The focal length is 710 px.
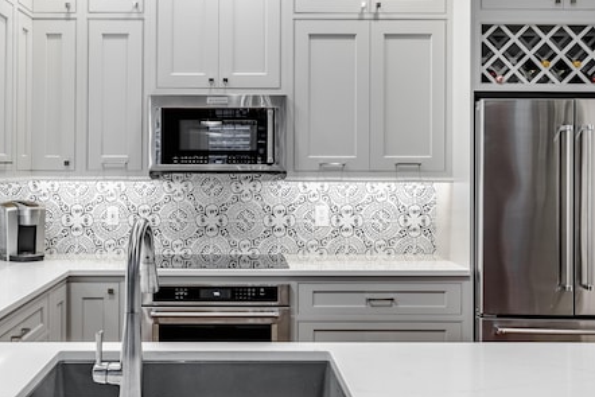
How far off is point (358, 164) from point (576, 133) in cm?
110

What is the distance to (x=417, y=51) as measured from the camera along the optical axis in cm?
386

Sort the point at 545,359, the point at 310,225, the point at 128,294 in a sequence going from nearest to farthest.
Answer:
the point at 128,294
the point at 545,359
the point at 310,225

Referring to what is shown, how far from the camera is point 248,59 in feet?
12.6

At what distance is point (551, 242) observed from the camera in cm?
347

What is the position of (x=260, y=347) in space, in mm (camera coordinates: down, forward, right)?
(391, 1869, -98)

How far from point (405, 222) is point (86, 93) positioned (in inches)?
77.2

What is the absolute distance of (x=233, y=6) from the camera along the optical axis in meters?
3.81

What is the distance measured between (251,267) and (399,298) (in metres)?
0.77

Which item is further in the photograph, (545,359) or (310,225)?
(310,225)

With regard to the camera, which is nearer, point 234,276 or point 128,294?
point 128,294

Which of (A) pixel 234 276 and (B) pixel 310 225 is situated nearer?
(A) pixel 234 276

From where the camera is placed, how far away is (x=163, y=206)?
4.13 metres

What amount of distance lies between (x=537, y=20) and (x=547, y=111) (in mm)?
532

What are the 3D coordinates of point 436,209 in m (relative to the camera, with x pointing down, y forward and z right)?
(0.06, 4.20, 0.82)

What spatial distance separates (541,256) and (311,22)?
1.69 meters

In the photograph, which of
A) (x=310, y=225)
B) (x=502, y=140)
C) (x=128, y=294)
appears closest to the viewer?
(x=128, y=294)

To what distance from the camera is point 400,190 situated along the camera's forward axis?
4.20 m

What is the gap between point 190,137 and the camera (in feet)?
12.4

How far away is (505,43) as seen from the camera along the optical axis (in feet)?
12.0

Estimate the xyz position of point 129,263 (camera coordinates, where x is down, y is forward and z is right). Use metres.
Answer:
(0.12, 1.32, -0.31)

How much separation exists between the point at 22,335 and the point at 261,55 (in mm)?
1906

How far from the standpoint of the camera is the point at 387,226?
4.19 m
